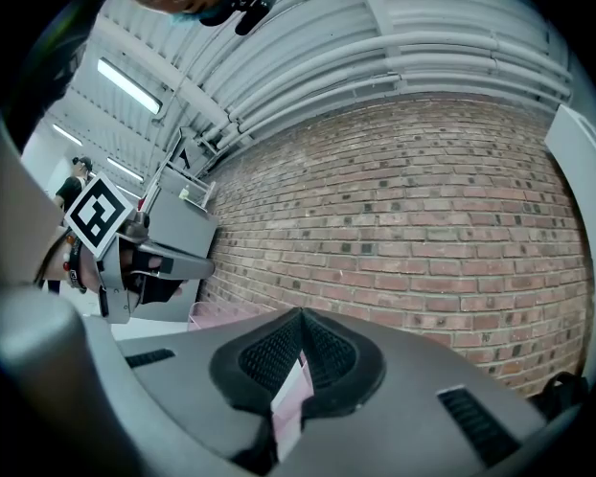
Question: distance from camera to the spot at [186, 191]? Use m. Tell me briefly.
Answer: Estimated at 1.047 m.

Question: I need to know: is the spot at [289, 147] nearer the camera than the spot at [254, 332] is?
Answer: no

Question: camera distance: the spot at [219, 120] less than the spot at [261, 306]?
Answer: no

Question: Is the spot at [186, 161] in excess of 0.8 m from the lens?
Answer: yes

